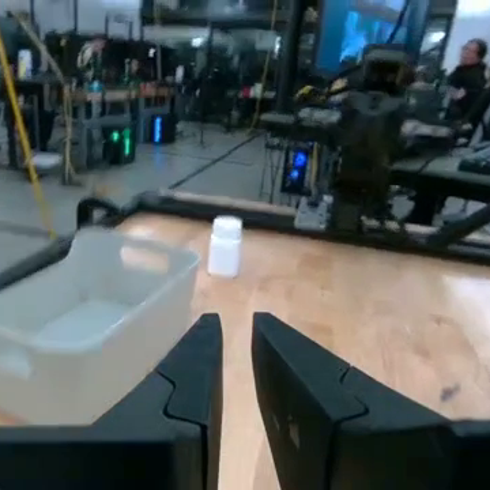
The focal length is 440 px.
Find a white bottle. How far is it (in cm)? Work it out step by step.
Position in the image: (223, 253)
Edge pixels: (222, 275), (228, 217)
Size in pixels = √((228 - 222)² + (275 - 217)²) = 58 px
Physical size ≈ 7.5 cm
Depth = focal length × physical size / size in pixels = 440 × 7.5 / 58 = 56.9 cm
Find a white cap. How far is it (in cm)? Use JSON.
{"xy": [226, 223], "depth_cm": 56.0}
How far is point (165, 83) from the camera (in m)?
5.388
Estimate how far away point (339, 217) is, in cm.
72.3
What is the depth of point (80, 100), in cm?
486.0
